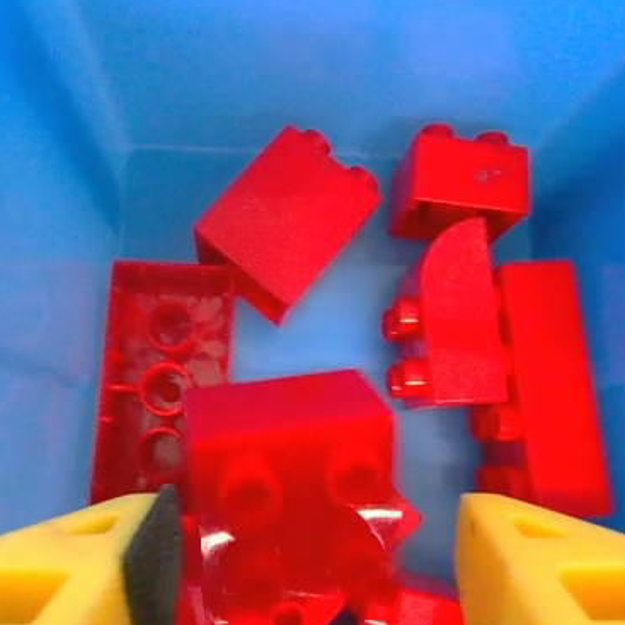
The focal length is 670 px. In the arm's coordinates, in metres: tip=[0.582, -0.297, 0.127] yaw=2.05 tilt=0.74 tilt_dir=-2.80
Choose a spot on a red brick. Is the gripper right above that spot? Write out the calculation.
Red brick: at (283, 458)
Where the gripper would land: (298, 521)
Offset right in the picture ≈ -0.003 m
Offset up in the picture ≈ 0.009 m
Picture right, in the arm's axes = (cos(yaw), sin(yaw)) = (cos(2.05), sin(2.05)) = (-0.461, 0.887)
Picture up, in the arm's axes = (-sin(yaw), cos(yaw)) = (-0.887, -0.461)
Move = offset right × picture right + offset up × picture up = -0.003 × (-0.461, 0.887) + 0.009 × (-0.887, -0.461) = (-0.007, -0.007) m
New position = tip + move = (0.582, -0.297) + (-0.007, -0.007) = (0.575, -0.304) m
Distance to move = √((-0.007)² + (-0.007)²) = 0.010 m
Lined up (within 0.02 m)? 0.010 < 0.02, so yes
